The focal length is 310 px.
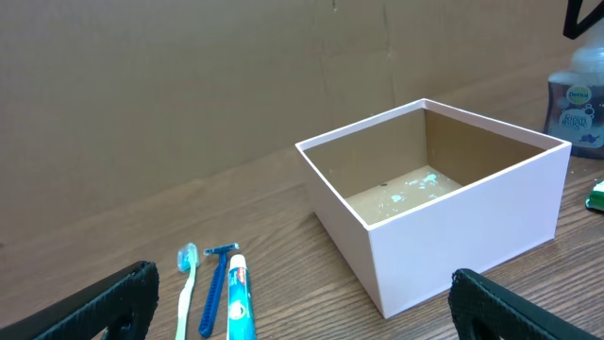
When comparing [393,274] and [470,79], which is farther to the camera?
[470,79]

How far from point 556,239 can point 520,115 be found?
0.297m

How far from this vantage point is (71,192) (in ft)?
1.843

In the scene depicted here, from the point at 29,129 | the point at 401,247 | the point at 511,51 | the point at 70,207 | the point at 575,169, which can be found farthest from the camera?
the point at 511,51

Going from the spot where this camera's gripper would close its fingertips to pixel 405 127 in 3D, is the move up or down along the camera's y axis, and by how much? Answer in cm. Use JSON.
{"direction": "up", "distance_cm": 9.1}

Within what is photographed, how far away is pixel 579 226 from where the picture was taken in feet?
0.963

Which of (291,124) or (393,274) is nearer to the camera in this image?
(393,274)

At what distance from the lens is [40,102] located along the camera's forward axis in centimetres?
49.0

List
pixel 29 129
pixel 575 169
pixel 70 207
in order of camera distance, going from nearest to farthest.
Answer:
pixel 575 169 < pixel 29 129 < pixel 70 207

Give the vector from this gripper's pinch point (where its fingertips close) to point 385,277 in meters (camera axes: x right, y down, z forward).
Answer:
(0.064, 0.048, 0.141)

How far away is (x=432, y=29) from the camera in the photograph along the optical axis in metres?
0.614

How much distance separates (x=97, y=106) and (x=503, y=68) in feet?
2.749

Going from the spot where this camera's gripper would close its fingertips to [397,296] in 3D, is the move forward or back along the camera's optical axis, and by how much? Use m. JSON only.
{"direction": "forward", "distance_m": 0.156}

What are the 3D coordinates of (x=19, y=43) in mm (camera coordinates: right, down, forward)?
(-423, -189, 453)

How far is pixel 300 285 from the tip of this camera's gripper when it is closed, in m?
0.237

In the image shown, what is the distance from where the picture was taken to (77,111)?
509 millimetres

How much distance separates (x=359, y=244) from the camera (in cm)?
24.8

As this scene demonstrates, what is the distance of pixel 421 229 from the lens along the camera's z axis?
227mm

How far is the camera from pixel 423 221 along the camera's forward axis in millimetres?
225

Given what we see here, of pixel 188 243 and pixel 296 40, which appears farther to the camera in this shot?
pixel 296 40

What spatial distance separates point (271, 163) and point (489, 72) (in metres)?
0.539

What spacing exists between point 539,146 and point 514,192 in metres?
0.058

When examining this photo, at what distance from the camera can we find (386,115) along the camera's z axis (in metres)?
0.389

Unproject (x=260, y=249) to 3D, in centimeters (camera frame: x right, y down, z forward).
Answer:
(-5.4, 9.8, 38.1)

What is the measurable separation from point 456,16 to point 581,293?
56.2 cm

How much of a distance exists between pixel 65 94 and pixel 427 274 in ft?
1.921

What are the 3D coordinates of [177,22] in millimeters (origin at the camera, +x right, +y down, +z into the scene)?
(-204, -241, 492)
